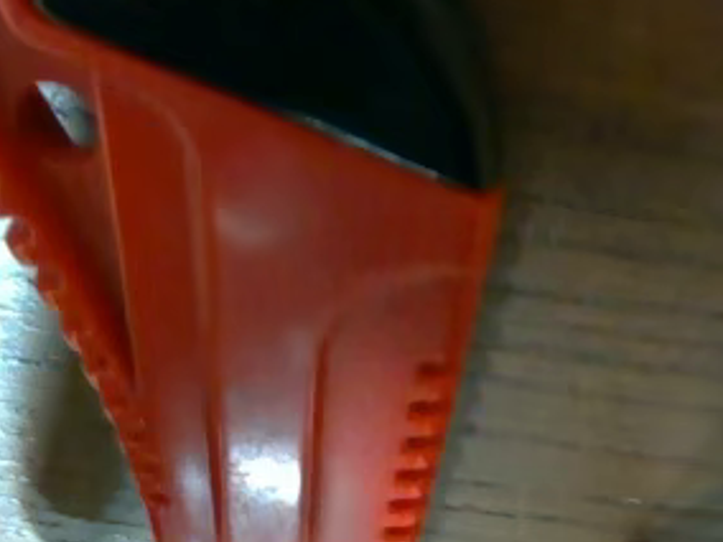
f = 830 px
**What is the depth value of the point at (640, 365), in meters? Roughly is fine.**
0.08 m

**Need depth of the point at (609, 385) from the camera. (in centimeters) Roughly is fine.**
8 cm

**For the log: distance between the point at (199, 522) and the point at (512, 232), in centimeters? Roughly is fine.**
4 cm

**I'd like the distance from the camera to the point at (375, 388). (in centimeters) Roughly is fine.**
6 cm

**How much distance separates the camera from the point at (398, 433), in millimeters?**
63 mm

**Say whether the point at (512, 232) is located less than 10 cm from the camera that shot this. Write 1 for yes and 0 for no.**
1

